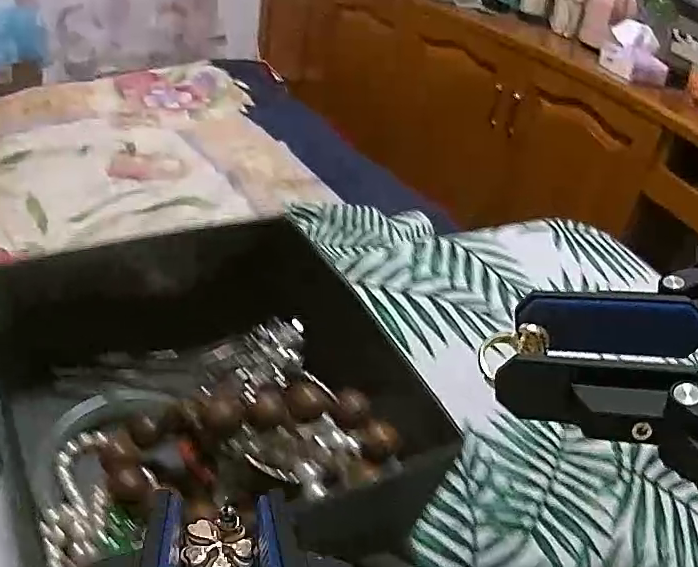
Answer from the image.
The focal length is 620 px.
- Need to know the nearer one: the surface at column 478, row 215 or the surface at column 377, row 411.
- The surface at column 377, row 411.
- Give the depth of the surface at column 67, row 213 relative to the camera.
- 84.2 cm.
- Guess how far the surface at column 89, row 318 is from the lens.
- 22.3 cm.
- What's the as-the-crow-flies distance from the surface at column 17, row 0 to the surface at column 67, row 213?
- 122.8 cm.
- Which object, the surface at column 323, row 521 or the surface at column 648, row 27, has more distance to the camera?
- The surface at column 648, row 27.
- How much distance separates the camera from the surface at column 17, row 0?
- 157.5 cm.
